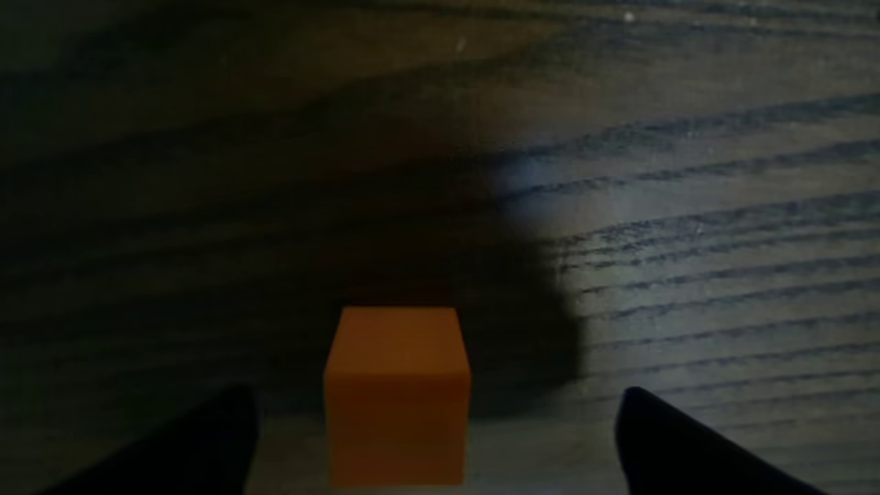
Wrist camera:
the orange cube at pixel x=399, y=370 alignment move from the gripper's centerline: left 0 cm, up 2 cm
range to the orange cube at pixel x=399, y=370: 8 cm
